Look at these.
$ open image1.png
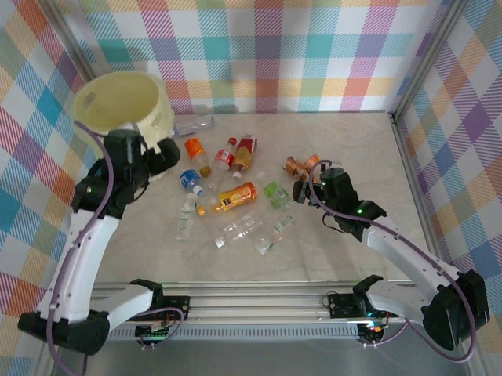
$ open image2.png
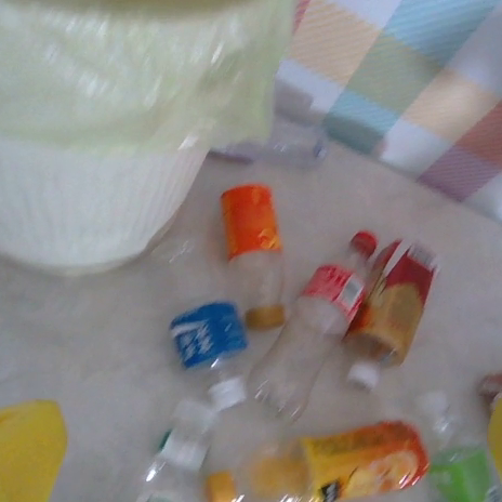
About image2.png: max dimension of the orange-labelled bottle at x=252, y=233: 15.0 cm
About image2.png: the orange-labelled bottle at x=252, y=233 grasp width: 5.4 cm
